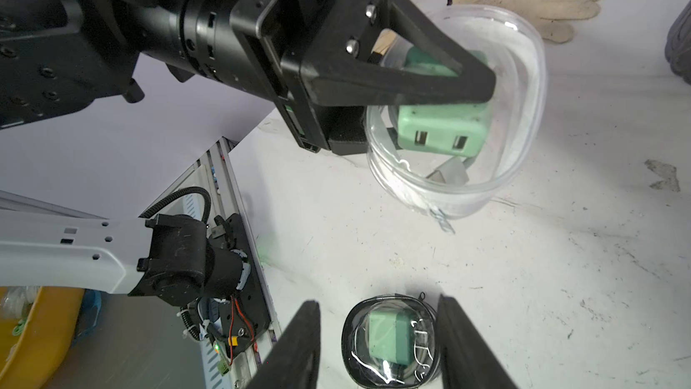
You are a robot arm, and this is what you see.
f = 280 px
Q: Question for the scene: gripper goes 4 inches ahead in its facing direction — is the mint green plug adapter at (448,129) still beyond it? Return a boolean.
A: False
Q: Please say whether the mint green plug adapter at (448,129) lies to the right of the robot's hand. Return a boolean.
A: True
